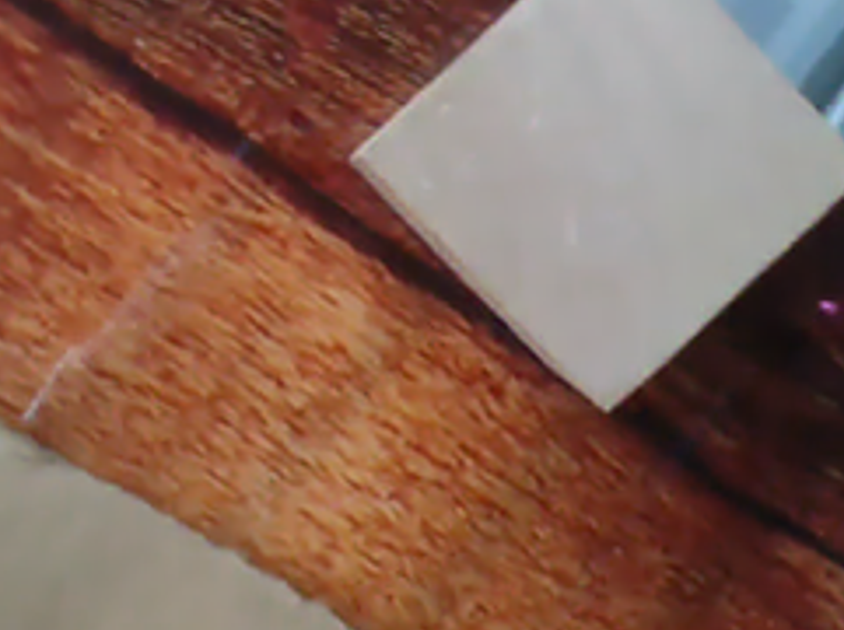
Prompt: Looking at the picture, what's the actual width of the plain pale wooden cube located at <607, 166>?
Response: 63 millimetres

